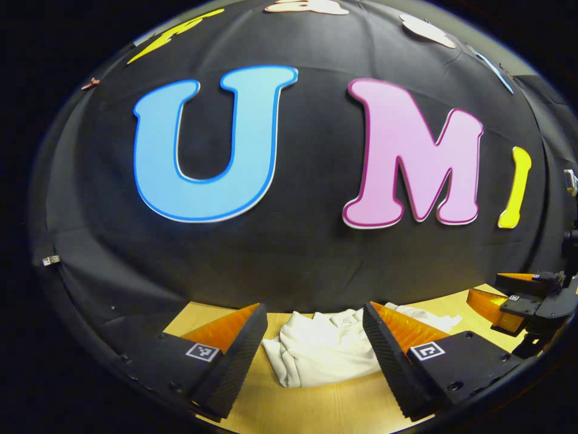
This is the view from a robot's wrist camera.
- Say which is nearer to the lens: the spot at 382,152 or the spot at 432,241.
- the spot at 382,152
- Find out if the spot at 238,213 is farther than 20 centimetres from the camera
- yes
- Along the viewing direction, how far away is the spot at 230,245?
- 34.6 centimetres
